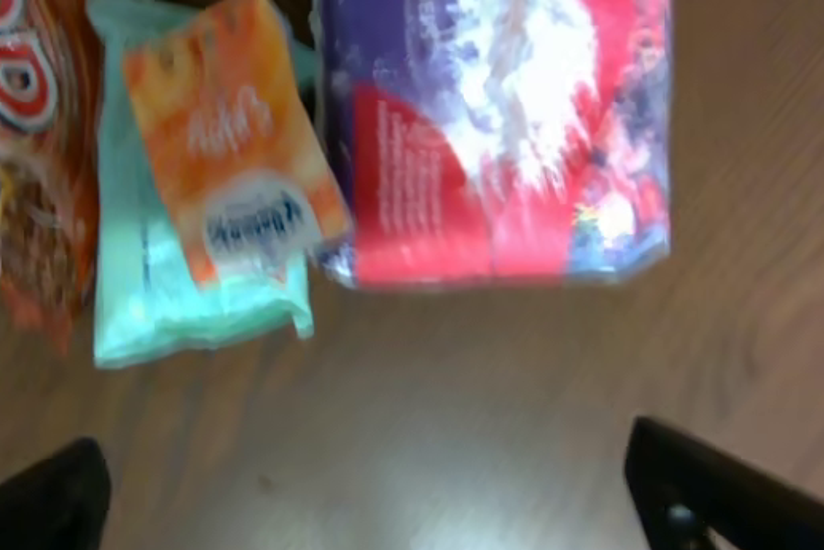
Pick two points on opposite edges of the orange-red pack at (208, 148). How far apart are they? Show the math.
True size ≈ 5.0 cm
Edge pixels: (152, 168), (305, 114)
Size in the image = √((305 - 152)² + (168 - 114)²) = 162 px
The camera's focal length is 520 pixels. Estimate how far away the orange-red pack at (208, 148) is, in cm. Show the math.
Distance = focal length · true size / size in the image = 520 · 5.0 / 162 = 16.0 cm
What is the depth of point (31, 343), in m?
0.204
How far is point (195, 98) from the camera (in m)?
0.155
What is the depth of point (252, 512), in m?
0.220
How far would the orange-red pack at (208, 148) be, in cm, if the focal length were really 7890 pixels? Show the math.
Distance = focal length · true size / size in the image = 7890 · 5.0 / 162 = 243.5 cm
